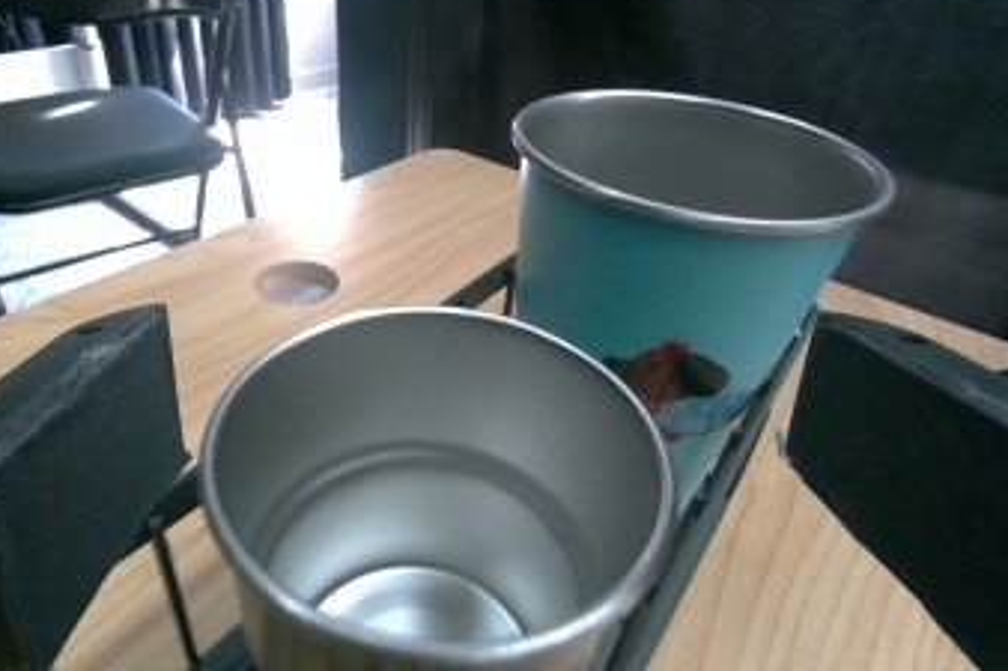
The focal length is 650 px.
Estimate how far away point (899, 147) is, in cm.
100.1
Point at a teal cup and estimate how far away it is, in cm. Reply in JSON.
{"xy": [663, 231], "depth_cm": 12.6}
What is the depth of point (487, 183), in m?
0.53
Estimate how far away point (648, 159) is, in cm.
18.6
